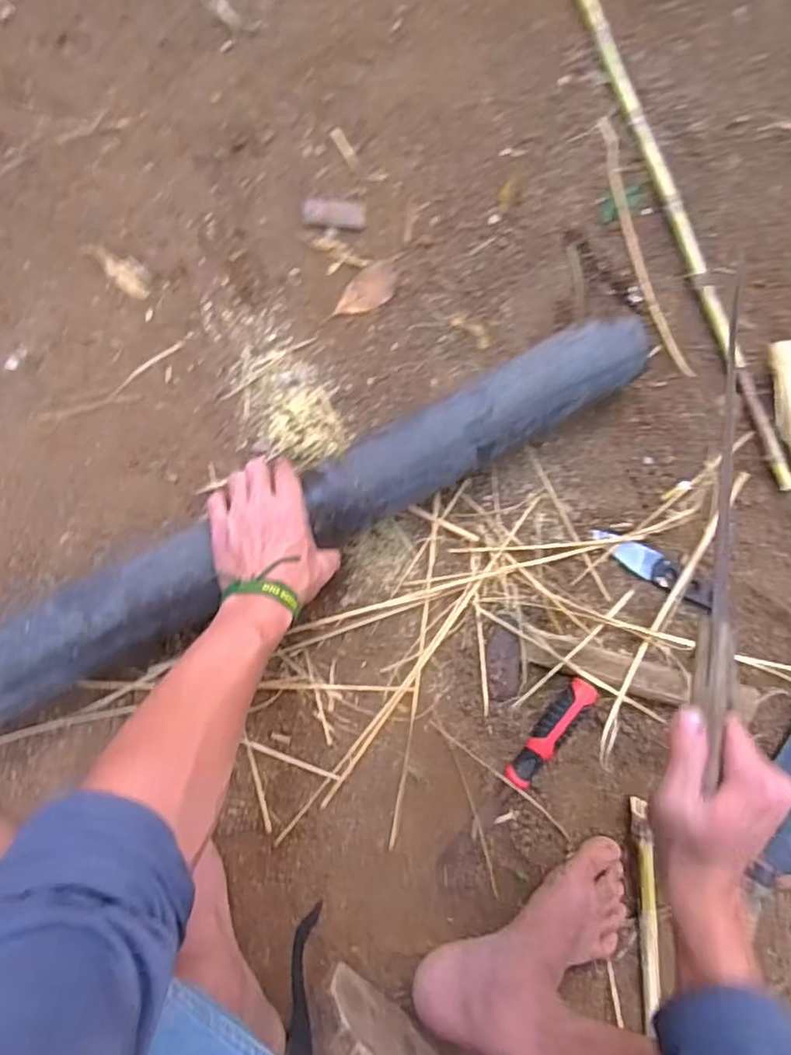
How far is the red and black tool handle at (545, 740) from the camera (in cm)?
61.6
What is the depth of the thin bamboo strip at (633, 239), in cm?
68.5
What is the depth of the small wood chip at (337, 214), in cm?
66.9
